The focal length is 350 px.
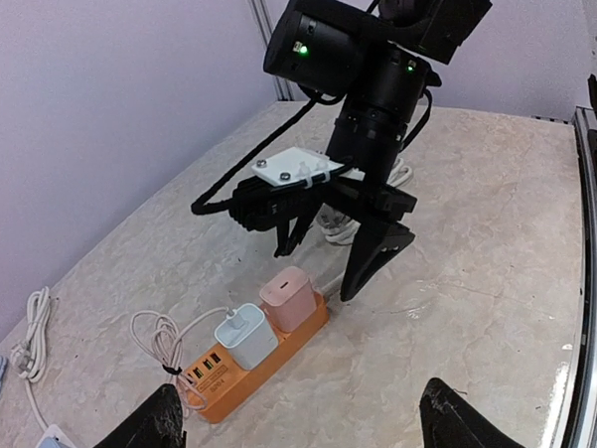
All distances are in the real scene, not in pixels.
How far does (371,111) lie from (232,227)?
1.002 ft

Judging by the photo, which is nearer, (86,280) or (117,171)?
(86,280)

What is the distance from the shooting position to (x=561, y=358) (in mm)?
232

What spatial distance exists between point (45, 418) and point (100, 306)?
0.603 ft

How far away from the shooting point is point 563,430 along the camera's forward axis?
190 millimetres

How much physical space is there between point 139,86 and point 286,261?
1.524 ft

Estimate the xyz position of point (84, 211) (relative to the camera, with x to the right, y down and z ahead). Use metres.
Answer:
(-0.391, -0.024, 0.562)

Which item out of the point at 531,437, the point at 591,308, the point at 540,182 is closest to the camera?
the point at 531,437

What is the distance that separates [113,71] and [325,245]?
1.644 ft

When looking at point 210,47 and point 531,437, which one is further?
point 210,47

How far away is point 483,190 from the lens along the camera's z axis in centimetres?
42.5

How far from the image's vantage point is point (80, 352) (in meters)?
0.380

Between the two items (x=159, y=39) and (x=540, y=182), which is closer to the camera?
(x=540, y=182)

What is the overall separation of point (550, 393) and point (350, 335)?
0.195 m

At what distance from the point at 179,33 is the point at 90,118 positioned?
0.264 m

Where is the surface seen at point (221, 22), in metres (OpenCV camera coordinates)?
(-0.180, -0.471, 0.714)

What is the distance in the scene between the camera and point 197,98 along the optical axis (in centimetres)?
71.7

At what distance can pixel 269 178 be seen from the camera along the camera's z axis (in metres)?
0.222

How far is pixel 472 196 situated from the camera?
1.382ft

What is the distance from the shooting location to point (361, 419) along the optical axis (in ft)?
0.832

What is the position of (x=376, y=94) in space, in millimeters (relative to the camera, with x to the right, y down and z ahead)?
(58, -96, 246)

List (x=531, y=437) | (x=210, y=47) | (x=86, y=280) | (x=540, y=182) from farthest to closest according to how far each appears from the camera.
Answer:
(x=210, y=47)
(x=86, y=280)
(x=540, y=182)
(x=531, y=437)

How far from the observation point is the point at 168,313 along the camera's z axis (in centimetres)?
40.2
